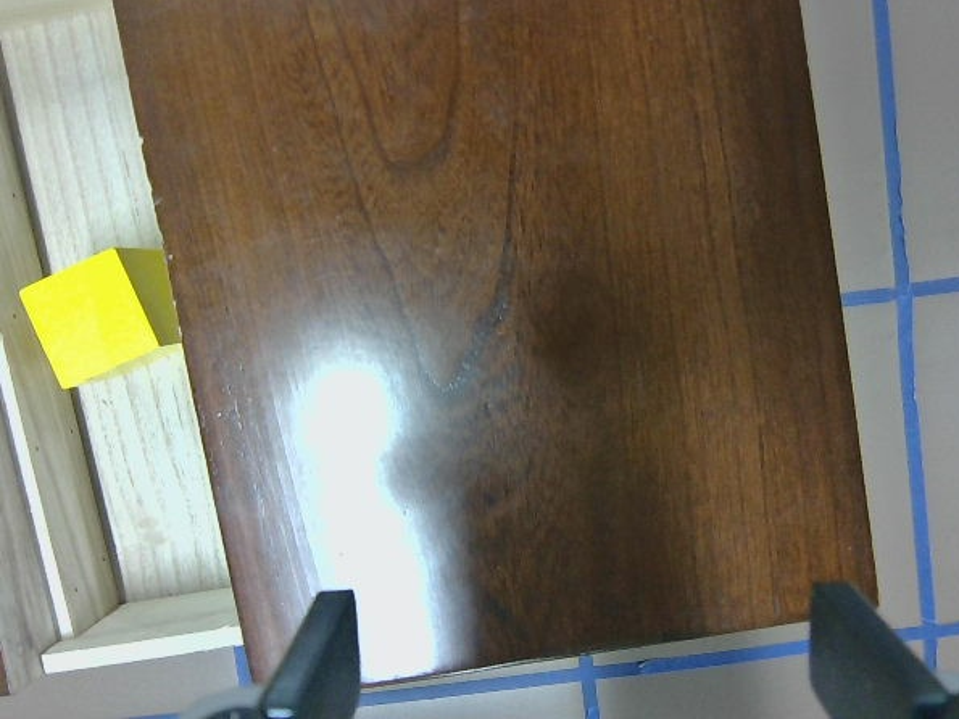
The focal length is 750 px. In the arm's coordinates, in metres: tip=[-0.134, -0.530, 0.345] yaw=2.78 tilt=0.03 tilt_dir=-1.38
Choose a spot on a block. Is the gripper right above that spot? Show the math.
Block: at (102, 311)
Spot straight below the gripper: (557, 454)
Offset right in the picture ≈ -0.213 m
Offset up in the picture ≈ 0.055 m
Picture right, in the arm's axes = (cos(yaw), sin(yaw)) = (cos(2.78), sin(2.78)) = (-0.935, 0.354)
Picture up, in the arm's axes = (-sin(yaw), cos(yaw)) = (-0.354, -0.935)
Move = offset right * picture right + offset up * picture up = -0.213 * (-0.935, 0.354) + 0.055 * (-0.354, -0.935) = (0.180, -0.127) m
Target = tip + move = (-0.134, -0.530) + (0.180, -0.127) = (0.046, -0.657) m
Length of the move = sqrt(0.180^2 + (-0.127)^2) = 0.220 m
Lined up (within 0.02 m)? 0.220 >= 0.02, so no
